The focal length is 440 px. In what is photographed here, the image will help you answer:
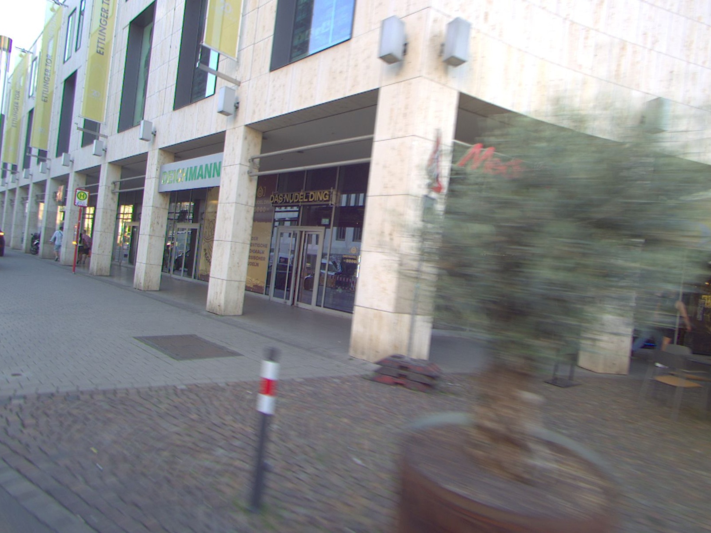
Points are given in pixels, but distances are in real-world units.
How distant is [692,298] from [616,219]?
0.51 m

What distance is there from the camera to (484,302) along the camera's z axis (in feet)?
5.42

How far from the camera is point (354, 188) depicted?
51.4ft

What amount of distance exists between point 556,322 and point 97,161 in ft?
67.5

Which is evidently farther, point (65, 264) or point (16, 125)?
point (16, 125)

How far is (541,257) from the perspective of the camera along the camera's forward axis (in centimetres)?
165

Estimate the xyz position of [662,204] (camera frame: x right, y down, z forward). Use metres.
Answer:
(1.03, -0.20, 1.45)

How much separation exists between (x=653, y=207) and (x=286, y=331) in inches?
313

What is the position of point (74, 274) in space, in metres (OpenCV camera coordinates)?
(-10.70, 0.31, 16.97)

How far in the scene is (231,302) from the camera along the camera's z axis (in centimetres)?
1020

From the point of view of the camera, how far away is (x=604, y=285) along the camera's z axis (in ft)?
4.79

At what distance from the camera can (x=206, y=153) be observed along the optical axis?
43.6 feet

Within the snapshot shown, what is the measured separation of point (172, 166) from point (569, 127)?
44.1ft

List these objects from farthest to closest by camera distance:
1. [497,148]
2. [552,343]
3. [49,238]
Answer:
[49,238] → [497,148] → [552,343]

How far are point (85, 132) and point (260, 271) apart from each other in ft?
28.9

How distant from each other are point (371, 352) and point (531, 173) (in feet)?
17.3

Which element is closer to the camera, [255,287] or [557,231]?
[557,231]

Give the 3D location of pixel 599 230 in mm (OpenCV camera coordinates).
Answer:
(900, -125, 1601)

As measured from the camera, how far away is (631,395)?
6.67 m

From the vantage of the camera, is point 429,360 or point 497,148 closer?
point 497,148

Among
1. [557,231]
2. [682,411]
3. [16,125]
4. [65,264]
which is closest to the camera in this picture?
[557,231]

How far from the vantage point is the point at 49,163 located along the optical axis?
24.7m

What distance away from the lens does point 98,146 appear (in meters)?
17.2
